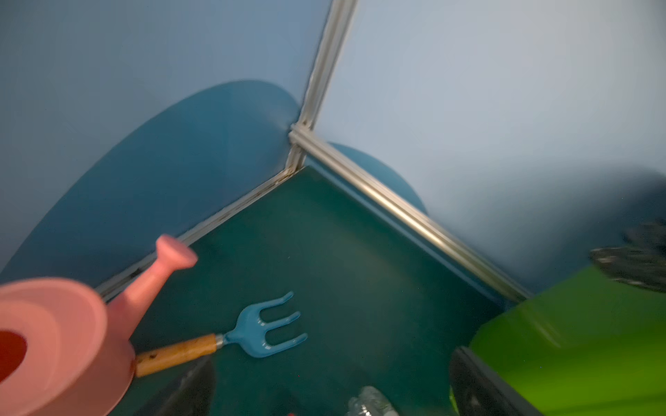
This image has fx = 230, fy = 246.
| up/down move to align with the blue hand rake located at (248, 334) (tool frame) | Down 176 millimeters |
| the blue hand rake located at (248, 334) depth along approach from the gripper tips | 160 millimeters |
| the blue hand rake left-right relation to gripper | Left |
